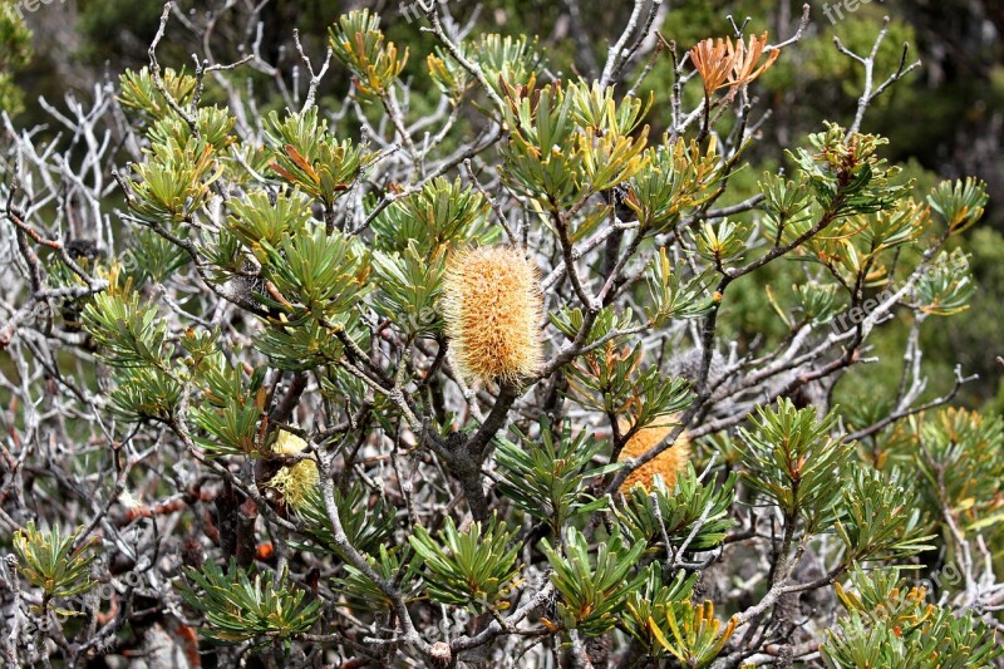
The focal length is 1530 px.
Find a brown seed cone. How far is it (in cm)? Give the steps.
Location: (493, 314)
Edge pixels: (485, 246), (502, 380)
Apparent size = √((502 − 485)² + (380 − 246)²) = 135 px
Physical size ≈ 9.0 cm
Distance = focal length × physical size / apparent size = 1530 × 9.0 / 135 = 102.0 cm
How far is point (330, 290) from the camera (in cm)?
96.8
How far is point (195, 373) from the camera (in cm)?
111.0
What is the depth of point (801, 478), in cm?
106.5
